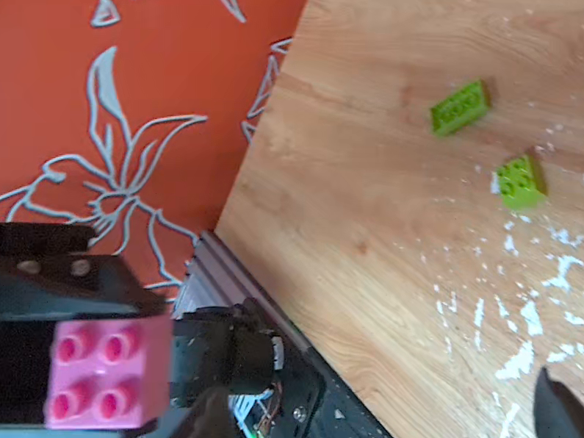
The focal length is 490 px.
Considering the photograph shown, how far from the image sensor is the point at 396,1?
1.973 feet

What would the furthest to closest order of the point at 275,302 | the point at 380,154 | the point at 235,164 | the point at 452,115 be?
the point at 235,164
the point at 275,302
the point at 380,154
the point at 452,115

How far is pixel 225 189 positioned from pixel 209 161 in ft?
0.185

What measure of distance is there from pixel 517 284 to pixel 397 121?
23.1cm

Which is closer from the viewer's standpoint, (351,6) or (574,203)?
(574,203)

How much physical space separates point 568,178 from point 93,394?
0.343m

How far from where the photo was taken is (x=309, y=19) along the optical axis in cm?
77.8

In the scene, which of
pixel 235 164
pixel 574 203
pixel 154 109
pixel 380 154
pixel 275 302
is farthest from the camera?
pixel 235 164

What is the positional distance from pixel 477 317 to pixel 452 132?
17.1 centimetres

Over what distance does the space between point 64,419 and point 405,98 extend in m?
0.449

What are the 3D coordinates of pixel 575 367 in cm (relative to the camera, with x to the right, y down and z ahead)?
(20.2, 9.8, 34.0)

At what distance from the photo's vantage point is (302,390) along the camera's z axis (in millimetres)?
576

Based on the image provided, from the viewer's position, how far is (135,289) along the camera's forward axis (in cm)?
21.2

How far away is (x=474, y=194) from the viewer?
1.450 ft

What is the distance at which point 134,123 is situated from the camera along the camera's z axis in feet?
2.633

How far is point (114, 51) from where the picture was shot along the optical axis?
0.756 meters

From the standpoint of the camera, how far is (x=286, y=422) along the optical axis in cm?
59.2

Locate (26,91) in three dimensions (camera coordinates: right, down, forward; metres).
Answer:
(-0.351, -0.168, 0.728)

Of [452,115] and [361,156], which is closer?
[452,115]

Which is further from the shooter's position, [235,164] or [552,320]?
[235,164]

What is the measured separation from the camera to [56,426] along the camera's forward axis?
0.201m

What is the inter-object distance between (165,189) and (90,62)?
8.42 inches

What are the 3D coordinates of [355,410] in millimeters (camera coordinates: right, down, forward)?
(68, 171, 518)
